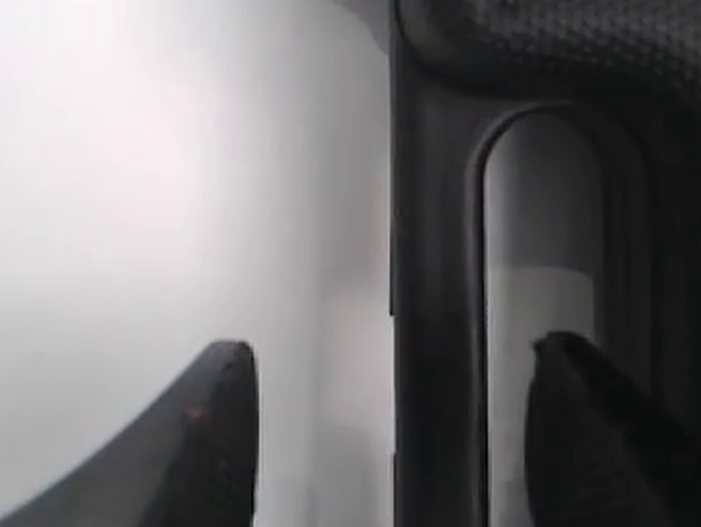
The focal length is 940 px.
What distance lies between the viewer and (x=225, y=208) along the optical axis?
185 millimetres

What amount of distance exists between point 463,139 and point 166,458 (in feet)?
0.254

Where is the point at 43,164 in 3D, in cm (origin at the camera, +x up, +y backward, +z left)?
(1.9, -18.4, 5.9)

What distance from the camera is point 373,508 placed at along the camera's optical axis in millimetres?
189

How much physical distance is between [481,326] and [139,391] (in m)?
0.074

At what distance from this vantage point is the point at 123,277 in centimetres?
18.6

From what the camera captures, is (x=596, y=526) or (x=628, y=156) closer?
(x=596, y=526)

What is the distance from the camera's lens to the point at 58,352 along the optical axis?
187mm

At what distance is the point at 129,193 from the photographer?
0.605ft

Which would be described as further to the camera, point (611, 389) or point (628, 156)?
point (628, 156)

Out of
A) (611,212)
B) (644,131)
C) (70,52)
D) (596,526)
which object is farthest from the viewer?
(70,52)

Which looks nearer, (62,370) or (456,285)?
(456,285)

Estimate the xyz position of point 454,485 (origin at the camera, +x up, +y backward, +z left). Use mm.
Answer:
(-34, -148, -16)

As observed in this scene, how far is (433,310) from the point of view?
0.486ft

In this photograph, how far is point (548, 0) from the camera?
12.7cm

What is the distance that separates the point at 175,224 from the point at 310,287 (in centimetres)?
2.9

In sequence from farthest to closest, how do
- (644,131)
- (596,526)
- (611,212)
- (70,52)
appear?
(70,52), (611,212), (644,131), (596,526)

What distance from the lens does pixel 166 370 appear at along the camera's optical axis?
187 millimetres

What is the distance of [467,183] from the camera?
0.147 m

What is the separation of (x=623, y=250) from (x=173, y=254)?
0.085 m

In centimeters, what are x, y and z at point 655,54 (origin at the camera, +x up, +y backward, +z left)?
(2.9, -12.8, -4.2)

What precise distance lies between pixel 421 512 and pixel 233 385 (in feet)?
0.187

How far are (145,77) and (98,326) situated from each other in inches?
1.92
